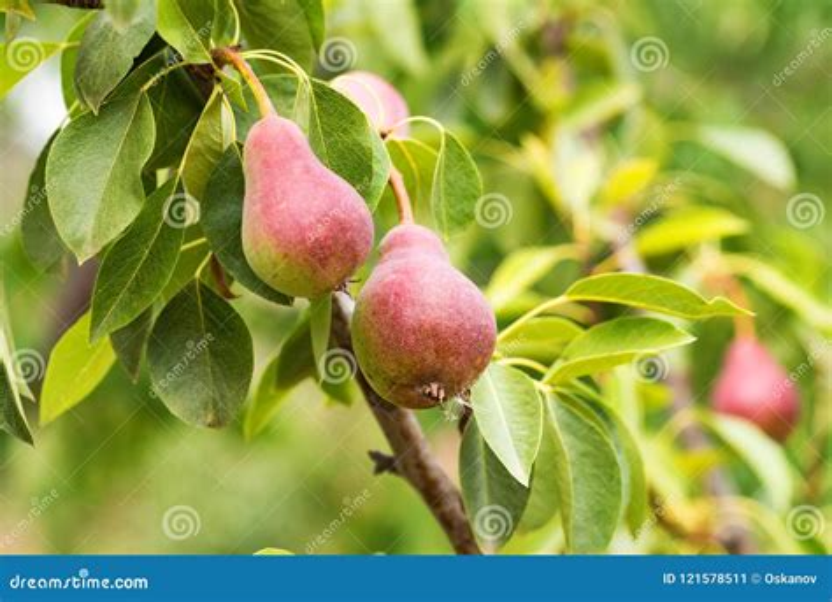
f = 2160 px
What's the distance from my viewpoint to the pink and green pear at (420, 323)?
about 895 millimeters
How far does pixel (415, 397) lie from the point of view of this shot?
about 904 millimeters
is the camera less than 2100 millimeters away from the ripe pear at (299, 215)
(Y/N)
Y
